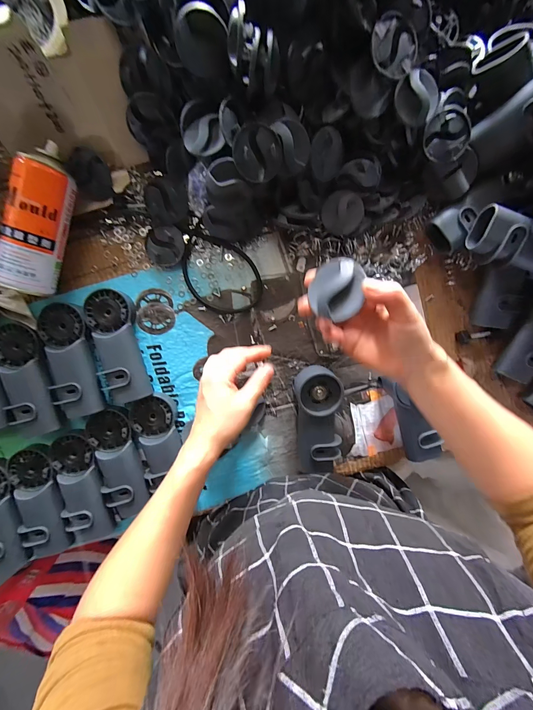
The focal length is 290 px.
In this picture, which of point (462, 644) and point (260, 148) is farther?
point (260, 148)

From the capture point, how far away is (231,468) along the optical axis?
0.47m

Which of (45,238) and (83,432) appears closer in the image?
(45,238)

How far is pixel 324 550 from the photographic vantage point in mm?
191

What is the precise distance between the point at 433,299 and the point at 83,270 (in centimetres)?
53.1

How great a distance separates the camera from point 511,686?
139 millimetres

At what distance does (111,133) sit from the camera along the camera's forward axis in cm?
36.8

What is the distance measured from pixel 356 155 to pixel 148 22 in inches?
10.92

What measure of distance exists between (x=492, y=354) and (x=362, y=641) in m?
0.49

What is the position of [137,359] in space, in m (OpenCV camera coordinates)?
(-0.187, 0.006, 0.421)

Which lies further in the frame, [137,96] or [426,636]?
[137,96]

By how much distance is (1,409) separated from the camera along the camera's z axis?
0.41 meters

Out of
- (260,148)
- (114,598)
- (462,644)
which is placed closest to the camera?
(462,644)

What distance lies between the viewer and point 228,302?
0.44 metres

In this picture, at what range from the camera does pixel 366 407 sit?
0.48 meters

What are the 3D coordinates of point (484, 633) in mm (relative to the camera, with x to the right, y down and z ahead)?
(119, 152, 159)

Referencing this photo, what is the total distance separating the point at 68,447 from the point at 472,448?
52.5 centimetres

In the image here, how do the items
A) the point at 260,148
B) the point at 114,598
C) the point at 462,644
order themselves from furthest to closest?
1. the point at 260,148
2. the point at 114,598
3. the point at 462,644

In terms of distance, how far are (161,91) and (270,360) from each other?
0.37 metres

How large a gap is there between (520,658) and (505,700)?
29 mm

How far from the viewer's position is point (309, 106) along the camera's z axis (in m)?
0.36

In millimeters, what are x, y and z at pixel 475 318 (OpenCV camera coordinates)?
(325, -57, 453)

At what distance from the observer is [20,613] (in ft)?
3.14
